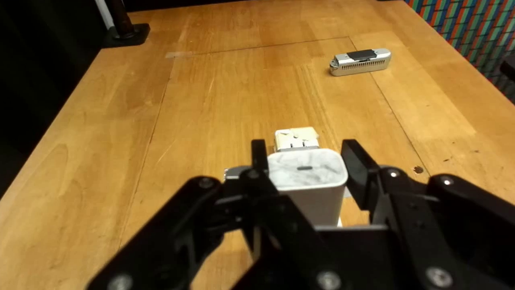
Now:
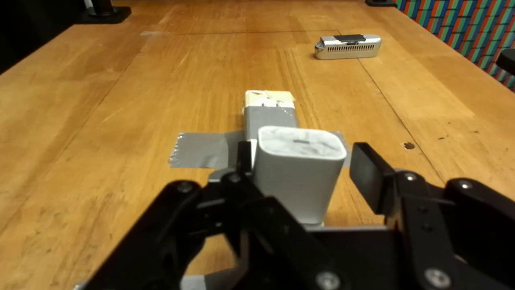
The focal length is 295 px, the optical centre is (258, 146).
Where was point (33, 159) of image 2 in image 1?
[114, 203]
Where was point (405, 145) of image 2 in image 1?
[415, 169]
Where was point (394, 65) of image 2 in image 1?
[403, 78]
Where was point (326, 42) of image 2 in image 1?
[340, 61]
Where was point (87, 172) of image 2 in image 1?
hidden
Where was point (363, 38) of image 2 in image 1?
[374, 54]
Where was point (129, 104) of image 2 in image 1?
[175, 141]
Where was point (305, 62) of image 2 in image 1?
[321, 80]
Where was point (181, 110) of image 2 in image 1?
[221, 145]
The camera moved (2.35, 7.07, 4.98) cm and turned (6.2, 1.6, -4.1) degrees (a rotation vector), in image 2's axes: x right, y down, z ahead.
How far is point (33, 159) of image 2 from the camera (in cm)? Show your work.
Match in image 1: (114, 203)
Lens distortion: small
Without the rotation = (114, 203) rotated by (-6.2, -1.6, 4.1) degrees = (95, 227)
Shift in y = 227 - 159 = 68 px
Pixels from centre = 227 - 146 = 81 px
Depth = (focal length · move down - pixels from centre · move ahead) / shift = (295 · 7.07 - 81 · 4.98) / 68 = (2085.65 - 403.38) / 68 = 1682.27 / 68 = 24.7 cm
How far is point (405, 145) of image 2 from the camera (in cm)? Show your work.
Match in image 1: (415, 169)
Lens distortion: small
Without the rotation = (415, 169) rotated by (-6.2, -1.6, 4.1) degrees = (404, 212)
Shift in y = 212 - 145 = 67 px
Pixels from centre = 212 - 146 = 66 px
Depth = (focal length · move down - pixels from centre · move ahead) / shift = (295 · 7.07 - 66 · 4.98) / 67 = (2085.65 - 328.68) / 67 = 1756.97 / 67 = 26.2 cm
